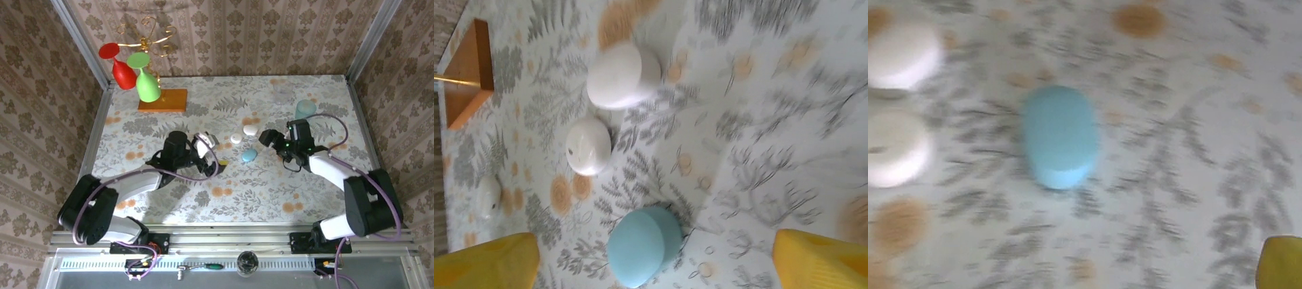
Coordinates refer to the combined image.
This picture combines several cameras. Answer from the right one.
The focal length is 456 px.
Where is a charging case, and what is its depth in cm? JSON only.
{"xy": [1059, 135], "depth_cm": 24.1}
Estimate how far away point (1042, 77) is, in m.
0.30
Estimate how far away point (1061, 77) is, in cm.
30.4
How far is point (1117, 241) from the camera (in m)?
0.23
